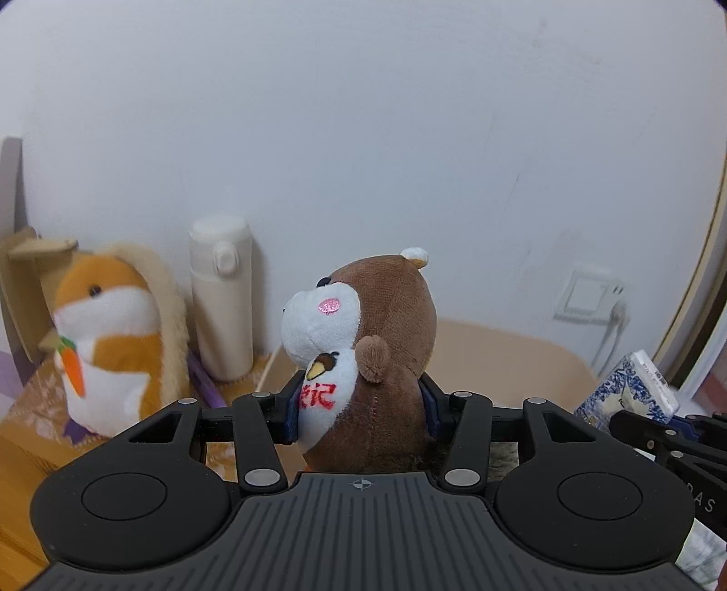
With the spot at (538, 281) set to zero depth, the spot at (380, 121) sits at -114 millimeters.
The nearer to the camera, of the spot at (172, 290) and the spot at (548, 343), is the spot at (172, 290).
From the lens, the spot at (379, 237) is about 376 millimeters away.
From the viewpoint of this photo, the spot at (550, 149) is 337 millimeters away.
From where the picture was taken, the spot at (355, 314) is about 121 millimeters away.
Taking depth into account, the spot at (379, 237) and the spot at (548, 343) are 221 millimeters apart.
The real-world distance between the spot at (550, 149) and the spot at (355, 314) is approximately 365 millimeters.
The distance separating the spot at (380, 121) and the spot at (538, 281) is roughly 296 millimeters.
